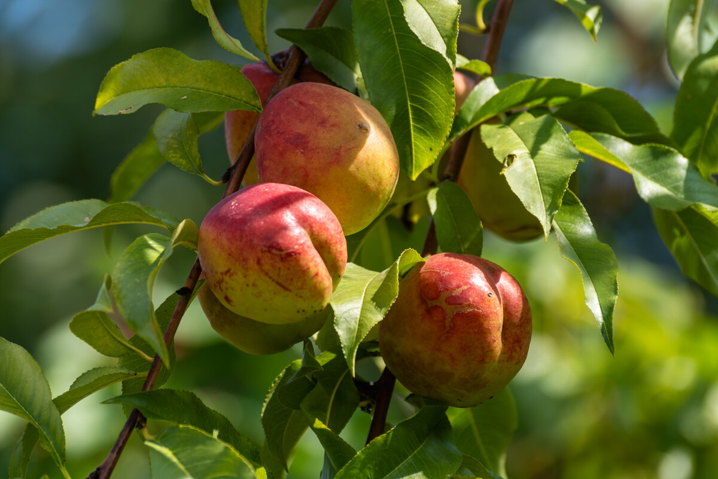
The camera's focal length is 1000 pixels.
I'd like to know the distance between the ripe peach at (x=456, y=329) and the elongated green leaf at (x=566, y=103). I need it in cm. Approximately 15.2 cm.
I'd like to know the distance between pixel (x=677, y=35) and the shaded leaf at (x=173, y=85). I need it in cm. Approximately 30.1 cm.
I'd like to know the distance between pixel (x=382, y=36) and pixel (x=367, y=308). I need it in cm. Approximately 13.2 cm.
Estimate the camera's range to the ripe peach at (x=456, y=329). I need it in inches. The depth is 16.6 in.
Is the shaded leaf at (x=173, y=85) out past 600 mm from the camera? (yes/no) no
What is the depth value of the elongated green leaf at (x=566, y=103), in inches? About 20.0 in.
